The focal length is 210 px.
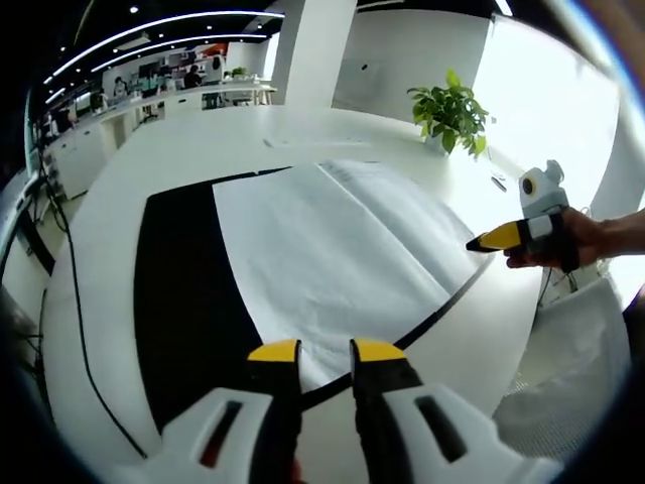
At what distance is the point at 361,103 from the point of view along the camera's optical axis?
2.757 meters

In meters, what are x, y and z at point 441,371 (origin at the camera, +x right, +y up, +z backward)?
(0.106, -0.118, -0.146)

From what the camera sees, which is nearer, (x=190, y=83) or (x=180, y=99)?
(x=180, y=99)

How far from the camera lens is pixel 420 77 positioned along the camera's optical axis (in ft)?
6.203

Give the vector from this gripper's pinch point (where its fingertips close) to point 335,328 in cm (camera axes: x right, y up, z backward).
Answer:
(0.4, -1.2, -4.9)

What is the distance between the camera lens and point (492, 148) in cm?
160.5

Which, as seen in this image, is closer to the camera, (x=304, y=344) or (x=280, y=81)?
(x=304, y=344)

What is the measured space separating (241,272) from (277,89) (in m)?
3.050

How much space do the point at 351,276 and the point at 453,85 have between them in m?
0.955

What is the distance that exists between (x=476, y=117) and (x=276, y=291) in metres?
0.973

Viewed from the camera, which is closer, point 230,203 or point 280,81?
point 230,203

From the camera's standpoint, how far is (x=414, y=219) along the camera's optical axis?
0.290 m

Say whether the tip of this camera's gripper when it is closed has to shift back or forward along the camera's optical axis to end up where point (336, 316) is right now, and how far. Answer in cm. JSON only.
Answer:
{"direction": "forward", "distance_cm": 5.7}

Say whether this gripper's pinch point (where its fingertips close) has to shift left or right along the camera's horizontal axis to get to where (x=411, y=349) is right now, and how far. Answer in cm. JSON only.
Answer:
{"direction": "right", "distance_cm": 7.3}

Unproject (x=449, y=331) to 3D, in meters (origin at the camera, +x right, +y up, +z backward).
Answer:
(0.128, -0.092, -0.178)

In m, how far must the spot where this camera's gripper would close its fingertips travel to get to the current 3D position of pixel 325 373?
0.044

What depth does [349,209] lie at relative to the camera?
278mm

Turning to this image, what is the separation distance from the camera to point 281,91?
225.4 cm

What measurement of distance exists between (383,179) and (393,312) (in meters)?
0.263

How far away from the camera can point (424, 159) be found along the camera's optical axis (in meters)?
0.594

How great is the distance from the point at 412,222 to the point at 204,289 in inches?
10.58

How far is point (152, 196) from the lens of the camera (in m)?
0.243

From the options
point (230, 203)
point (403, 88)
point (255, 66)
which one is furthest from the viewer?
point (255, 66)

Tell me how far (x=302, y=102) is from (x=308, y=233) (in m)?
2.910

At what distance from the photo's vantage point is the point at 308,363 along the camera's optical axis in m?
0.140

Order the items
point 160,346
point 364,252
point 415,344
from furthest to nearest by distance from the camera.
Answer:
point 364,252, point 415,344, point 160,346

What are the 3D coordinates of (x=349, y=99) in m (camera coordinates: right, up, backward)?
(0.384, 2.328, -2.882)
